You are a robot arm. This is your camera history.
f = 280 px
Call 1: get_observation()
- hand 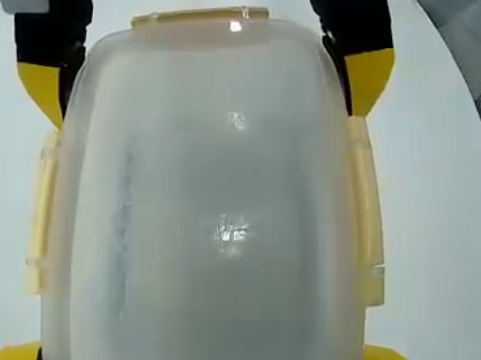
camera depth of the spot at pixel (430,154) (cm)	16.5
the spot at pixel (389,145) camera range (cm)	16.5
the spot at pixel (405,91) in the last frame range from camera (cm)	18.2
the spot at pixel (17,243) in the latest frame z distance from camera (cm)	14.2
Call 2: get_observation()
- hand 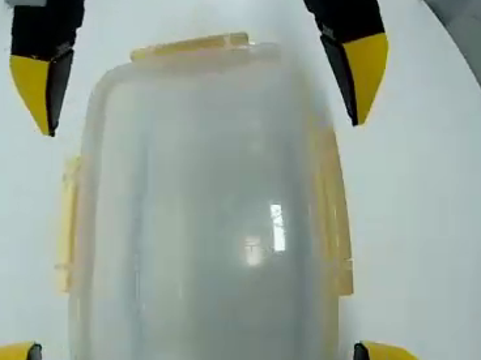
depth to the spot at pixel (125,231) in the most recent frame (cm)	17.1
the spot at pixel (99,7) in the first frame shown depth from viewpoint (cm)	21.9
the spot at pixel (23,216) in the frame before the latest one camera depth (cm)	14.8
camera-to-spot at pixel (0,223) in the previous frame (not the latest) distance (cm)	14.6
